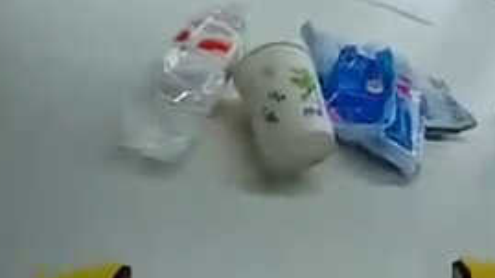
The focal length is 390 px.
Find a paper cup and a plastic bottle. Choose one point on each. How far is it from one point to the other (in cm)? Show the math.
Paper cup: pixel (276, 83), depth ≈ 28.0 cm
Plastic bottle: pixel (162, 118), depth ≈ 26.2 cm
Gap in the image plane ≈ 8.3 cm
Depth gap = 28.0 - 26.2 = 1.8 cm
Total distance = sqrt(gap in the image plane^2 + depth gap^2) = sqrt(8.3^2 + 1.8^2) = 8.5 cm
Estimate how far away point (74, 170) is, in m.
0.218
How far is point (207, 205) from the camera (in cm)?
24.3
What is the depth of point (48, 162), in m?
0.212
